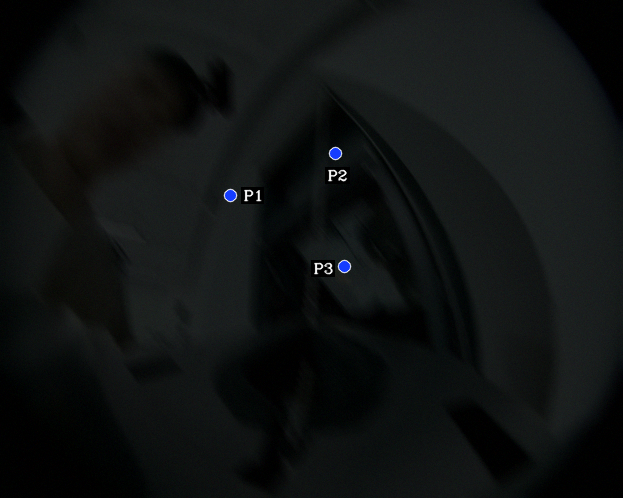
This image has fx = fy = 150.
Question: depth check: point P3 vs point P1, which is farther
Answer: point P3

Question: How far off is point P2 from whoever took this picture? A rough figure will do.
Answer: 957 millimetres

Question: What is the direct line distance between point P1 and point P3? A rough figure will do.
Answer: 931 millimetres

